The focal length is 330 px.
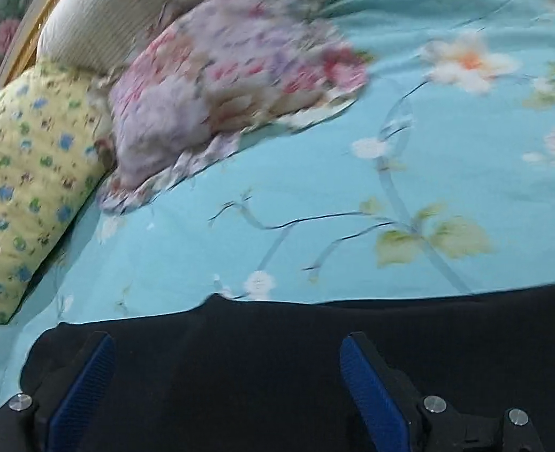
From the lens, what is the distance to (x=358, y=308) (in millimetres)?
196

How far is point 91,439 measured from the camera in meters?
0.222

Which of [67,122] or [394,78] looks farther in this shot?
[67,122]

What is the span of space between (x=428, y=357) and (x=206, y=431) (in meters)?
0.149

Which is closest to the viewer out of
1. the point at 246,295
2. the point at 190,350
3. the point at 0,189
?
the point at 190,350

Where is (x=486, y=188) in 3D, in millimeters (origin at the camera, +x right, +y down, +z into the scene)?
(153, -29, 204)

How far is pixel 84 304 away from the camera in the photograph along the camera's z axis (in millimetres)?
386

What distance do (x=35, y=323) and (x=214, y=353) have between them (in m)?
0.387

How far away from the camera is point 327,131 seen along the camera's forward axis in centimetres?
33.9

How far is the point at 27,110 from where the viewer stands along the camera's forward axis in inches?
19.18

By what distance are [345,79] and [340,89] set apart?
18 millimetres

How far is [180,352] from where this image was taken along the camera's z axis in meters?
0.236

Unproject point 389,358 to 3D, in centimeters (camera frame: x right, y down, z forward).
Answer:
(6.4, 7.1, 16.5)

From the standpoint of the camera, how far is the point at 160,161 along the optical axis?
475 millimetres

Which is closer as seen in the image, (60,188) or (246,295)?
(246,295)

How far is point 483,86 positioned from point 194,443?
1.282 feet

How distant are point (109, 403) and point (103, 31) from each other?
0.602 metres

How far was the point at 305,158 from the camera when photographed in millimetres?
330

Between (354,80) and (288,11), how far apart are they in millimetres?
145

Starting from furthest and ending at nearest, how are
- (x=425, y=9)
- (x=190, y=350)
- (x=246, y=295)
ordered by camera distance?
(x=425, y=9)
(x=246, y=295)
(x=190, y=350)

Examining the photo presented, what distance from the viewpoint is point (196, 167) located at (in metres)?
0.435

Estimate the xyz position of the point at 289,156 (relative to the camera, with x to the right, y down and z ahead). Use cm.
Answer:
(1.4, -7.3, 34.6)

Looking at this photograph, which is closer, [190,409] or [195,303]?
[190,409]
